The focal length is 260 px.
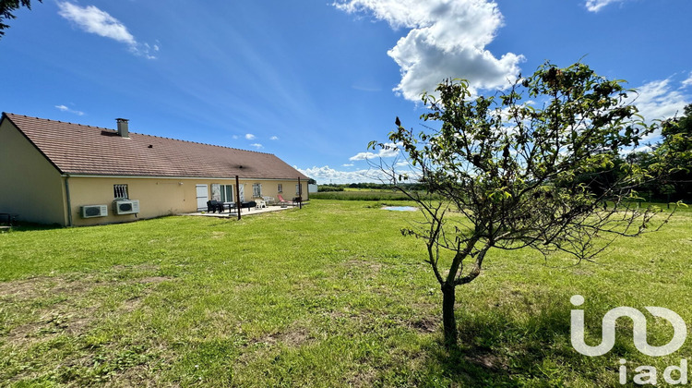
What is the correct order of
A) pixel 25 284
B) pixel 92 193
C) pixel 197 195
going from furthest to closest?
1. pixel 197 195
2. pixel 92 193
3. pixel 25 284

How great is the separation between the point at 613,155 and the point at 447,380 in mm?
2488

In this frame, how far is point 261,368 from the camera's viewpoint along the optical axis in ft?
8.50

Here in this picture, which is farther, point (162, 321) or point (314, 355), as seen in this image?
point (162, 321)

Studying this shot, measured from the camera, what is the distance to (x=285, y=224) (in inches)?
476

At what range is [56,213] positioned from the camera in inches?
467

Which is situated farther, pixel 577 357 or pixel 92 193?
pixel 92 193

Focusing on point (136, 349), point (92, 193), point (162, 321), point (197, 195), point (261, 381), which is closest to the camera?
point (261, 381)

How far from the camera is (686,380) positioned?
2.38m

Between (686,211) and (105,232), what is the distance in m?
30.4

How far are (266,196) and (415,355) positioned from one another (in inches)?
887

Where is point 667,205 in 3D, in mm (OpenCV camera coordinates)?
(2868, 103, 2350)

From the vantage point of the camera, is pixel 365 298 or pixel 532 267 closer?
pixel 365 298

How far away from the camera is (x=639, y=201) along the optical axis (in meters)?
2.83

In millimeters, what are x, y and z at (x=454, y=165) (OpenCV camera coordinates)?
(1080, -280, 2623)

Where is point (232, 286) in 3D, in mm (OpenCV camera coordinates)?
(-1975, 1608, 4566)

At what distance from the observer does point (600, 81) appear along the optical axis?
6.90 feet

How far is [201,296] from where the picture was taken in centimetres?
421

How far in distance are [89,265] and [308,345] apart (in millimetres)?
5876

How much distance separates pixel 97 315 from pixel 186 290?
1094 mm

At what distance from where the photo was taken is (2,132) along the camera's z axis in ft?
44.0

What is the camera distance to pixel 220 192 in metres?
19.8

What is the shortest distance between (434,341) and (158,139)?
22514mm
